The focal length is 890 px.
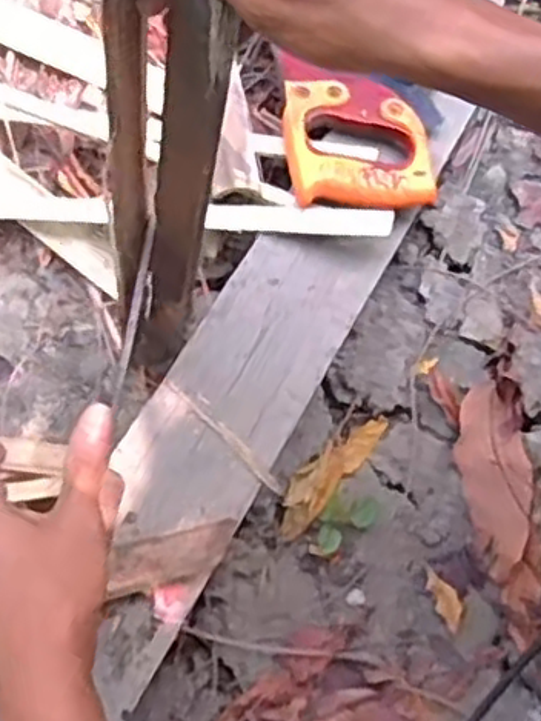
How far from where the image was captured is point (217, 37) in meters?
0.372

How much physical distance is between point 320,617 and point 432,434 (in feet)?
0.543

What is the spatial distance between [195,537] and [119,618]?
71mm

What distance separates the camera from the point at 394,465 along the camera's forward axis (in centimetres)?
76.6

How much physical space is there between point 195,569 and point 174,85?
33.5 centimetres

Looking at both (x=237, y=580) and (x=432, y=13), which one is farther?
(x=237, y=580)

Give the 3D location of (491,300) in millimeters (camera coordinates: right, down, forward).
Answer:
(189, -53, 764)

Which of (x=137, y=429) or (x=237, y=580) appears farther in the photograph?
(x=237, y=580)

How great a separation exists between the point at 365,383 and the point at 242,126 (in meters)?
0.235

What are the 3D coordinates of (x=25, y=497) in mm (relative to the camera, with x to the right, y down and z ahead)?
(-173, 91, 673)

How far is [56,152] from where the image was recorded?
2.637 ft

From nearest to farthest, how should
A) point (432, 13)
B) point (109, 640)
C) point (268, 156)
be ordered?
point (432, 13) < point (109, 640) < point (268, 156)

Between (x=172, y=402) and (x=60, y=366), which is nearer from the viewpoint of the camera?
(x=172, y=402)

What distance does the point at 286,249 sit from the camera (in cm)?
69.2

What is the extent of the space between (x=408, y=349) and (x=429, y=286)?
0.057 metres

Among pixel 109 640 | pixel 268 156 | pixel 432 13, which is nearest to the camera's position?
pixel 432 13

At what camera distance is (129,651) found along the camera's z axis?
631 millimetres

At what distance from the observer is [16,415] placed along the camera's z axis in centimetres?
75.6

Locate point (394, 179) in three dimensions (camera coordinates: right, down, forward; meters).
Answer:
(0.096, -0.140, 0.675)

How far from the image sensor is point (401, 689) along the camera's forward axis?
73.8 cm

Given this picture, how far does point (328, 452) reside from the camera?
2.432 feet

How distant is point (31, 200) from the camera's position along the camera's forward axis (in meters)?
0.764

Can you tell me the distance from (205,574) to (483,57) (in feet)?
1.370
